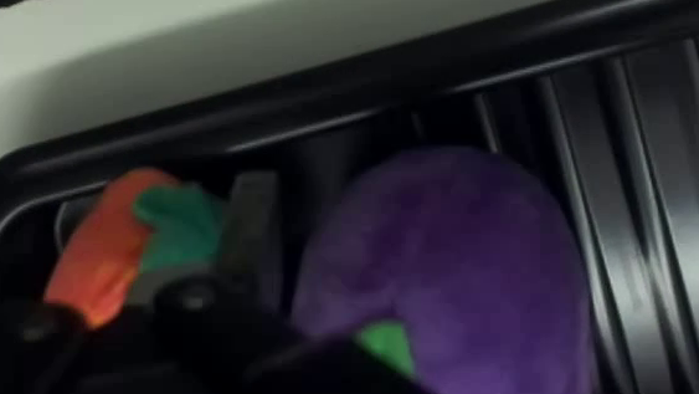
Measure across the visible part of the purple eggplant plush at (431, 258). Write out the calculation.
Physical span ≈ 5.9 cm
Endpoints: (334, 210), (589, 338)
Apparent span = sqrt((589 - 334)^2 + (338 - 210)^2) = 285 px
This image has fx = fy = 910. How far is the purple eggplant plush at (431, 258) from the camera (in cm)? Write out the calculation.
Depth = focal length * physical span / apparent span = 910 * 5.9 / 285 = 18.8 cm
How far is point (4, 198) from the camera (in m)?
0.223
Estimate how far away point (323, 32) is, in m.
0.235
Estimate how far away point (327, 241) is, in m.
0.189
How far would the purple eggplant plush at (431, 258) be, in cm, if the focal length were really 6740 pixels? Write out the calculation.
Depth = focal length * physical span / apparent span = 6740 * 5.9 / 285 = 139.5 cm
